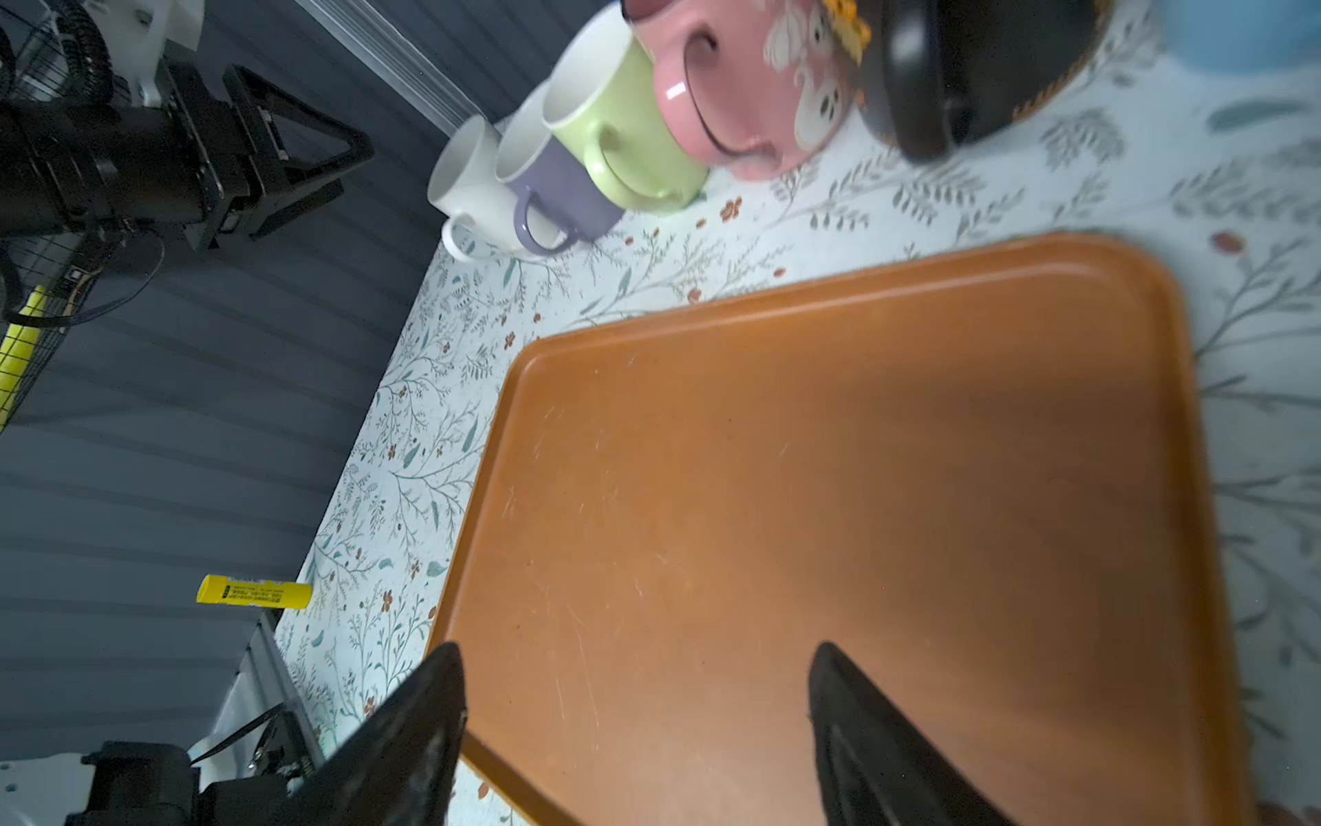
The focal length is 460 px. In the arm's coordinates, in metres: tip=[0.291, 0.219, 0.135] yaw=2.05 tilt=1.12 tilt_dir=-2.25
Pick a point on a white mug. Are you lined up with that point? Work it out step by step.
White mug: pixel (465, 191)
Going straight down, the gripper lands at: (834, 668)
Offset right in the picture ≈ -0.199 m
Offset up in the picture ≈ 0.324 m
Picture right, in the arm's axes = (cos(yaw), sin(yaw)) = (cos(2.05), sin(2.05)) = (-0.461, 0.887)
Picture up, in the arm's axes = (-sin(yaw), cos(yaw)) = (-0.887, -0.461)
Move = offset right * picture right + offset up * picture up = -0.199 * (-0.461, 0.887) + 0.324 * (-0.887, -0.461) = (-0.196, -0.326) m
Target = tip + move = (0.291, 0.219) + (-0.196, -0.326) = (0.095, -0.107) m
Length of the move = sqrt((-0.196)^2 + (-0.326)^2) = 0.380 m
Lined up (within 0.02 m)? 0.380 >= 0.02, so no
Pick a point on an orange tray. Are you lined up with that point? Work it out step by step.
Orange tray: pixel (892, 460)
Going straight down, the gripper lands at: (834, 668)
Offset right in the picture ≈ 0.040 m
Offset up in the picture ≈ 0.072 m
Picture right, in the arm's axes = (cos(yaw), sin(yaw)) = (cos(2.05), sin(2.05)) = (-0.461, 0.887)
Picture up, in the arm's axes = (-sin(yaw), cos(yaw)) = (-0.887, -0.461)
Move = offset right * picture right + offset up * picture up = 0.040 * (-0.461, 0.887) + 0.072 * (-0.887, -0.461) = (-0.082, 0.002) m
Target = tip + move = (0.291, 0.219) + (-0.082, 0.002) = (0.209, 0.221) m
Length of the move = sqrt((-0.082)^2 + 0.002^2) = 0.082 m
Lined up (within 0.02 m)? 0.082 >= 0.02, so no
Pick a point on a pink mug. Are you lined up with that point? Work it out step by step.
Pink mug: pixel (754, 98)
Going straight down, the gripper lands at: (834, 668)
Offset right in the picture ≈ 0.030 m (measured parallel to the ground, though from here the point appears left of the landing spot)
Offset up in the picture ≈ 0.245 m
Picture right, in the arm's axes = (cos(yaw), sin(yaw)) = (cos(2.05), sin(2.05)) = (-0.461, 0.887)
Picture up, in the arm's axes = (-sin(yaw), cos(yaw)) = (-0.887, -0.461)
Move = offset right * picture right + offset up * picture up = 0.030 * (-0.461, 0.887) + 0.245 * (-0.887, -0.461) = (-0.231, -0.086) m
Target = tip + move = (0.291, 0.219) + (-0.231, -0.086) = (0.060, 0.133) m
Length of the move = sqrt((-0.231)^2 + (-0.086)^2) = 0.246 m
Lined up (within 0.02 m)? 0.246 >= 0.02, so no
